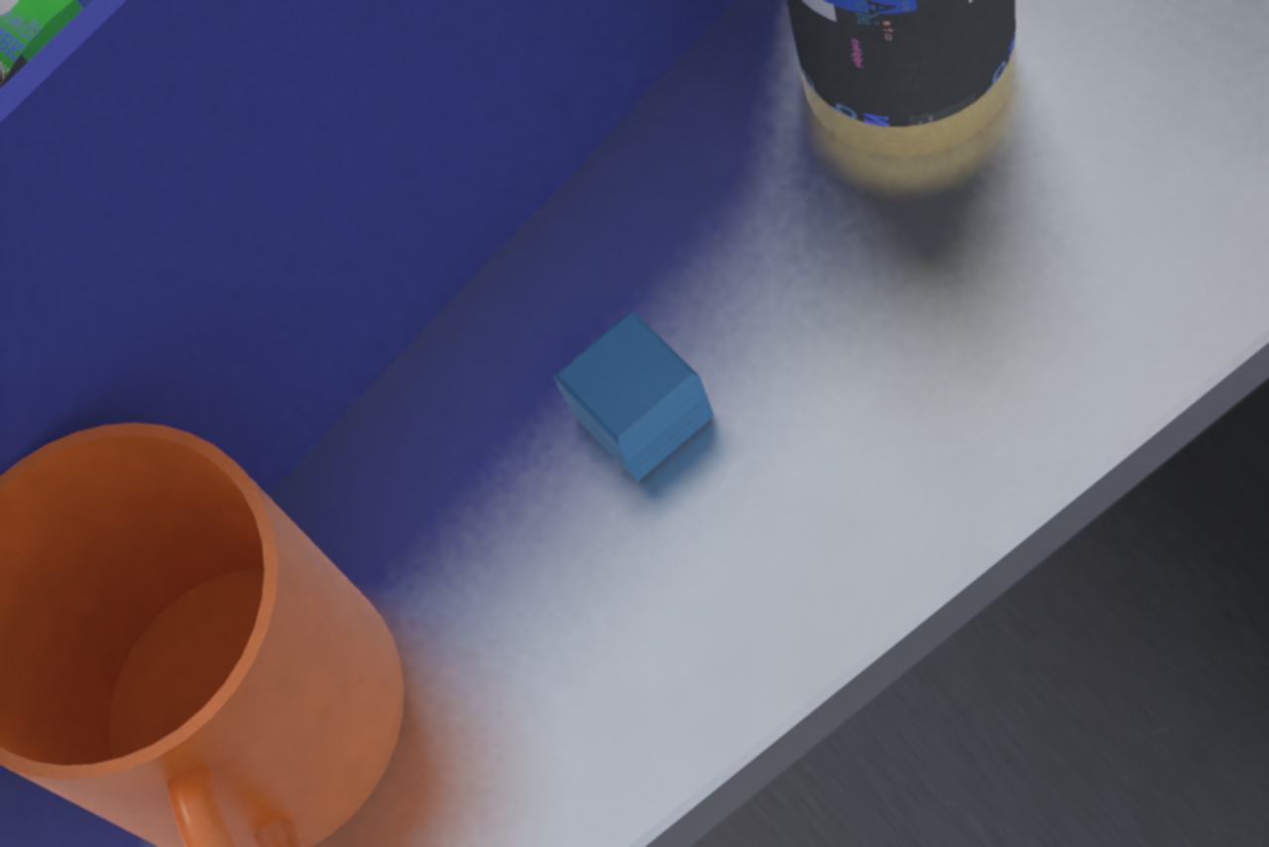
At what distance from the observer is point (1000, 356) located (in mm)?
504

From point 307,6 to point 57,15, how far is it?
10.3cm

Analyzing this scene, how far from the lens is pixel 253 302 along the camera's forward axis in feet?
1.556

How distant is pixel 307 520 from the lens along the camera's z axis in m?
0.523

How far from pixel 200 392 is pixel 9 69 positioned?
9.9 cm

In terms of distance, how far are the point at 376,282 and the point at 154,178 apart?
0.316ft

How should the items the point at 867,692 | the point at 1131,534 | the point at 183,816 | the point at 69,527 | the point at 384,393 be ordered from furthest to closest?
the point at 1131,534
the point at 384,393
the point at 867,692
the point at 69,527
the point at 183,816

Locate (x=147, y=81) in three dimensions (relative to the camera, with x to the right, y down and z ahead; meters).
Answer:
(-0.101, -0.071, 0.403)

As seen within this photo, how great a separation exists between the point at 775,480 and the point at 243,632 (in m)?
0.144

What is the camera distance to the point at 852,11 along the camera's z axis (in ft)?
1.566

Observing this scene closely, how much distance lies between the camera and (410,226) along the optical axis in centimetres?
50.7

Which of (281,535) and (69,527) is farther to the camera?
(69,527)

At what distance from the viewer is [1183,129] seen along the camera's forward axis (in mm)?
521

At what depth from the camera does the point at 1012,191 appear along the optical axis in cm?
52.3

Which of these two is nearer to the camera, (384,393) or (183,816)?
(183,816)

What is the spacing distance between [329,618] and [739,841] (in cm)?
80.1

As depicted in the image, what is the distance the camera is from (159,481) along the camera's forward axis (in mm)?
461

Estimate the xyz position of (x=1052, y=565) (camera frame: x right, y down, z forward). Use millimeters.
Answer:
(266, 91, 1240)

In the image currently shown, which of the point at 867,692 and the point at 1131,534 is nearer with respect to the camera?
the point at 867,692

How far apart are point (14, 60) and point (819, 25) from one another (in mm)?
205

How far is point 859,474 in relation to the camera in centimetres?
49.8

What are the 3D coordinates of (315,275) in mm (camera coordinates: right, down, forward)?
(-80, -37, 487)

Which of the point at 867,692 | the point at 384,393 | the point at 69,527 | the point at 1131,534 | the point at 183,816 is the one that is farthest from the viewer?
the point at 1131,534
